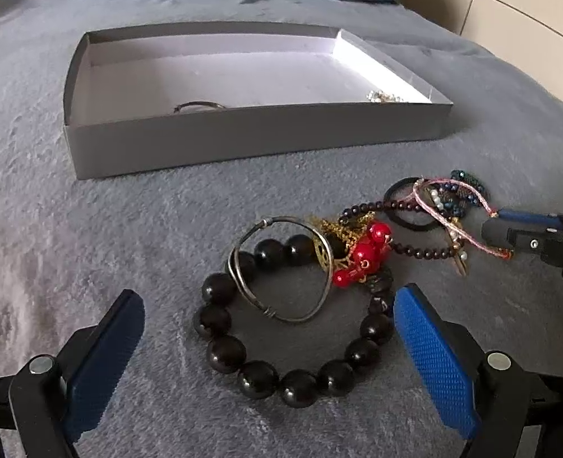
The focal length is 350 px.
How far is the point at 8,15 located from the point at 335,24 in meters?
0.629

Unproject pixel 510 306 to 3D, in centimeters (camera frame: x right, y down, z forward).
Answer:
(12.8, 4.6, 16.1)

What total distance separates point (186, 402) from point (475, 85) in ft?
1.840

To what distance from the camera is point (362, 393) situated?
0.396 ft

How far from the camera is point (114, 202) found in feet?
0.545

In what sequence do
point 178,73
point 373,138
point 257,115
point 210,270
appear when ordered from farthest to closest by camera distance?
point 178,73
point 373,138
point 257,115
point 210,270

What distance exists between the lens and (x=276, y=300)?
14.6 cm

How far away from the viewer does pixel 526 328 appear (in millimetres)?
151

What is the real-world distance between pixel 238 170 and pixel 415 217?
0.111 meters

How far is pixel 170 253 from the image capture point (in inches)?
6.02

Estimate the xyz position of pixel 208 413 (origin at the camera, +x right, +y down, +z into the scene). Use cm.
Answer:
(-2.5, 6.5, 10.7)

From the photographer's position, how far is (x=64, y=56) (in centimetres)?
28.9

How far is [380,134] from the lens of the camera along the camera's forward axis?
0.800 feet

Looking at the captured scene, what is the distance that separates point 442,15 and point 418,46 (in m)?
1.190

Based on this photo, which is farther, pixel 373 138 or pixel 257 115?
pixel 373 138

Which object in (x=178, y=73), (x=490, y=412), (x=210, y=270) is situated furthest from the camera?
(x=178, y=73)

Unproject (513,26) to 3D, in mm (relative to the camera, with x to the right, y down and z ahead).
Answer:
(994, -818, 1023)

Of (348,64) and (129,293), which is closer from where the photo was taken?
(129,293)

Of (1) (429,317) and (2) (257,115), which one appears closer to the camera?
(1) (429,317)

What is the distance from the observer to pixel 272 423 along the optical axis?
109mm

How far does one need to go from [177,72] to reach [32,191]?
0.592ft

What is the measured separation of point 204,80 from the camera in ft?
0.914

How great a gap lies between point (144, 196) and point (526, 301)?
0.227 metres
